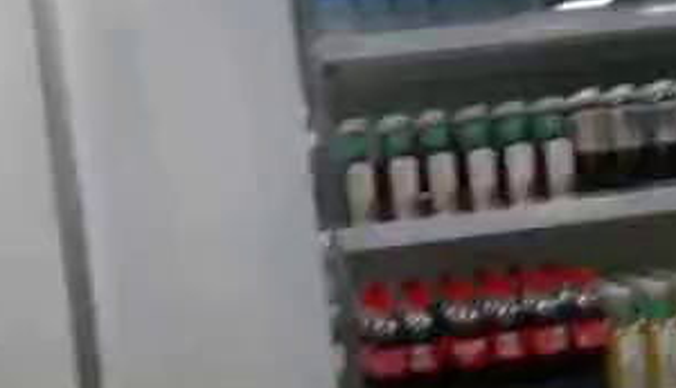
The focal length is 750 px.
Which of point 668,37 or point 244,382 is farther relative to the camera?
point 244,382

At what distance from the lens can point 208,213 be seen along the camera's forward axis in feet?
6.148

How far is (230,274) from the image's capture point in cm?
185.1

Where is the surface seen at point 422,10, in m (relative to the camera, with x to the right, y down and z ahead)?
(0.160, -0.338, 1.414)

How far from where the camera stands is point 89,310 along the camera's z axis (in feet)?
6.107

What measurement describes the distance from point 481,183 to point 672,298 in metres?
0.413

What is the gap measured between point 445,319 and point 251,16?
3.254 feet

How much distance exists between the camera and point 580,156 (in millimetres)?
1346

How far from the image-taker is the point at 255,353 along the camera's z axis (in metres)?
1.822

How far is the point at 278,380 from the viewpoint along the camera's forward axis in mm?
1808

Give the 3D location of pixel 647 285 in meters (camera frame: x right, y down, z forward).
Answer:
(0.564, 0.164, 1.298)

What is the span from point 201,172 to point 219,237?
0.550ft

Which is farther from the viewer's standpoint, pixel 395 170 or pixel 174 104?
pixel 174 104

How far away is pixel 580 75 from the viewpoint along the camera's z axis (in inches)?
62.73

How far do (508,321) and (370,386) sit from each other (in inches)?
10.77

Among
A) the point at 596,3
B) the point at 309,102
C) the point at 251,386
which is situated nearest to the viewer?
the point at 309,102

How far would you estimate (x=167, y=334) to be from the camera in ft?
6.056

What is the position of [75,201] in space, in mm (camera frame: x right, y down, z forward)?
(-640, 24, 1896)

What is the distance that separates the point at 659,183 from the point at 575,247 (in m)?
0.299

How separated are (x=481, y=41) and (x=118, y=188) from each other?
3.281 ft

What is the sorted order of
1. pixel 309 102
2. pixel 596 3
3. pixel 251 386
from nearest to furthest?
pixel 309 102 < pixel 596 3 < pixel 251 386

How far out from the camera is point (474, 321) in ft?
4.218

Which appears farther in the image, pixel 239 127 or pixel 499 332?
pixel 239 127
